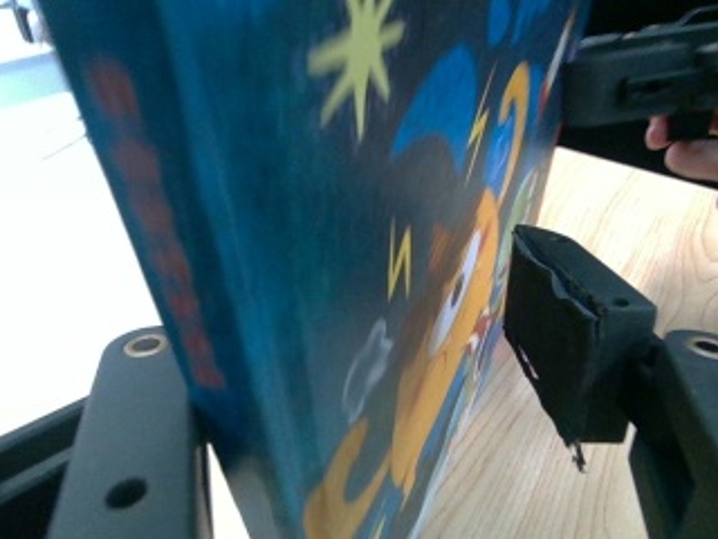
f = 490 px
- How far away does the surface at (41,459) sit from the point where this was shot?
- Roughly 6.5 cm.
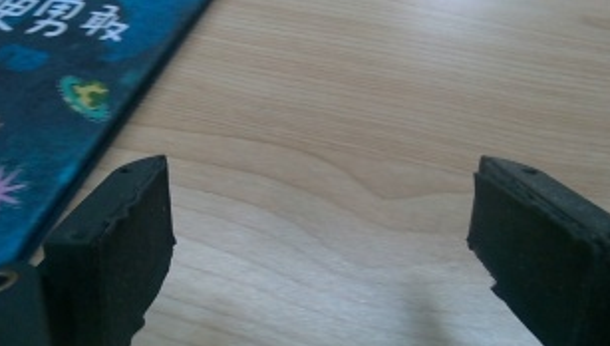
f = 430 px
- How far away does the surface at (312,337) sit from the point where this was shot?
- Roughly 12.2 cm.
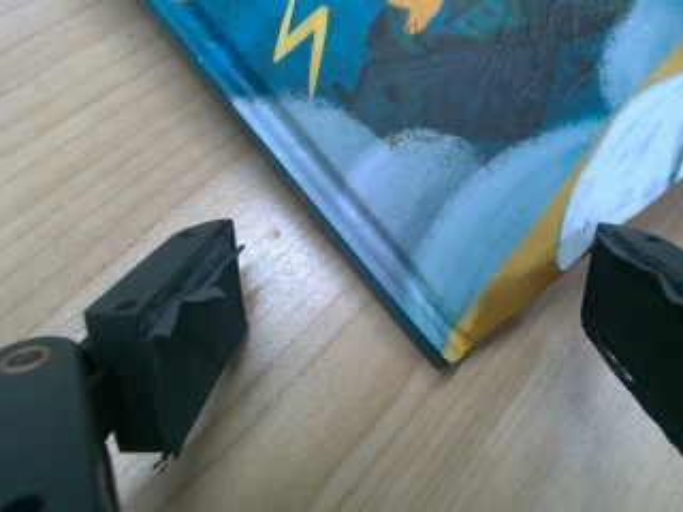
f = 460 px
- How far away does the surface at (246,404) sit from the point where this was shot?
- Roughly 10.1 cm.
